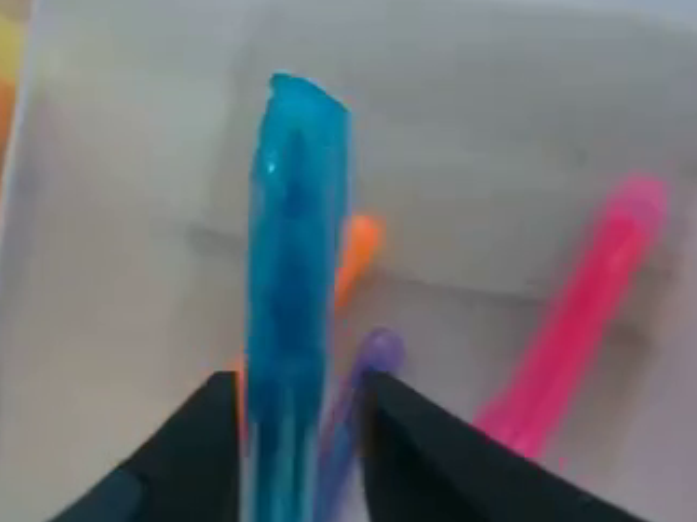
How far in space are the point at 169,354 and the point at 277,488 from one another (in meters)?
0.095

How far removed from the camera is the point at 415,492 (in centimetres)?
8.5

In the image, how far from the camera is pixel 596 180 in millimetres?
159

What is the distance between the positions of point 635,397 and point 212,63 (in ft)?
0.418

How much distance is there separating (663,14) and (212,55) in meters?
0.102

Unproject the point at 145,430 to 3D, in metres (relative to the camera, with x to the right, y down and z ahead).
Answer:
(-0.058, 0.048, 0.194)

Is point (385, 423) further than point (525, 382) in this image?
No

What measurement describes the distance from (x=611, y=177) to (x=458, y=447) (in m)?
0.094

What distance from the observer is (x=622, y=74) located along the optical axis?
6.15 inches

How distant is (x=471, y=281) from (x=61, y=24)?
13.6cm

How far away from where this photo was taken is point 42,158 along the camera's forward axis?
0.201m

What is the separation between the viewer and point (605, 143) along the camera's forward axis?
0.158 m

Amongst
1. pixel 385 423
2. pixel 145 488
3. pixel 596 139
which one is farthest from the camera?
pixel 596 139

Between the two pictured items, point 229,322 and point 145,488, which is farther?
point 229,322

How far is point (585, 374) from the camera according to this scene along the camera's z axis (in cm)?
16.0

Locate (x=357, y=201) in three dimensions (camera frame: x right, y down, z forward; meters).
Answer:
(0.001, -0.014, 0.173)

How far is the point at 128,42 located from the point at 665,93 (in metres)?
0.132

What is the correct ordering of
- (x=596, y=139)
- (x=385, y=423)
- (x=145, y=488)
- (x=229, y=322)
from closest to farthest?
1. (x=145, y=488)
2. (x=385, y=423)
3. (x=596, y=139)
4. (x=229, y=322)

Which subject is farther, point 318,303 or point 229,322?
point 229,322

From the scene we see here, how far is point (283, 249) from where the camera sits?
10.3 centimetres

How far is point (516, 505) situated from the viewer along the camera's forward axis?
7.0 centimetres

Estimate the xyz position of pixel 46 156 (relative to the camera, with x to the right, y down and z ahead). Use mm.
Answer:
(-90, -31, 200)

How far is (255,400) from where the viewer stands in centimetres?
10.3
